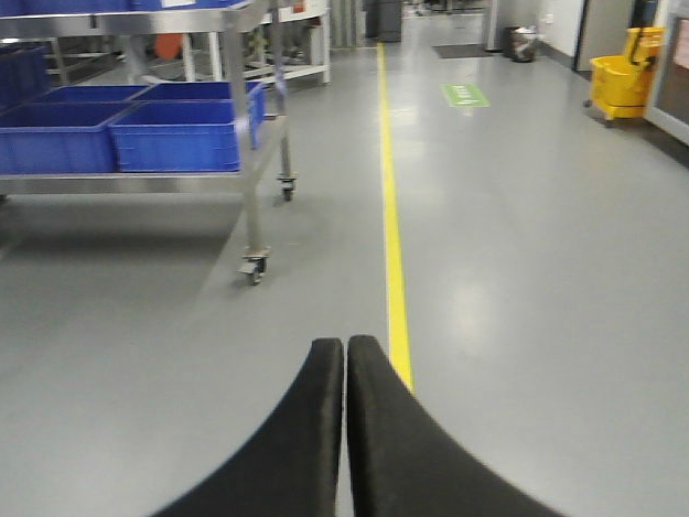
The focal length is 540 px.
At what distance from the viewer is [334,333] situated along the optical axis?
5.541 feet

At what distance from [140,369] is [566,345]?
1.226m

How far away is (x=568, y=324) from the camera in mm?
1694

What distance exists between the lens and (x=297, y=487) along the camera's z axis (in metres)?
0.066

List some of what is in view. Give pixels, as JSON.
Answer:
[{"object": "green floor marking", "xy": [463, 95]}]

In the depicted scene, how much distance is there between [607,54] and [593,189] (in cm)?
291.7

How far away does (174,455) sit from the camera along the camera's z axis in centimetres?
130.1

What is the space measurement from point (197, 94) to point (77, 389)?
1362 mm

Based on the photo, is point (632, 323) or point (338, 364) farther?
point (632, 323)

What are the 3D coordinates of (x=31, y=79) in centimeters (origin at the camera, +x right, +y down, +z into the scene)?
(-128.9, -73.8, 223.4)

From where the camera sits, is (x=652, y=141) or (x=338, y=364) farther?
(x=652, y=141)

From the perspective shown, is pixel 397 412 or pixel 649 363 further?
pixel 649 363

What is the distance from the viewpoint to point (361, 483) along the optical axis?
0.089 metres

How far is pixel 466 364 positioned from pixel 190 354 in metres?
0.804

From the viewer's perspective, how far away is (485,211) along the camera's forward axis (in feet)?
7.948

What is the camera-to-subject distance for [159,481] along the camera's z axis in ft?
4.071

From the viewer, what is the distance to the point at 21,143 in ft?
6.054

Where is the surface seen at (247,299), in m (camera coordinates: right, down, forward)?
(-0.332, 0.140, 1.870)
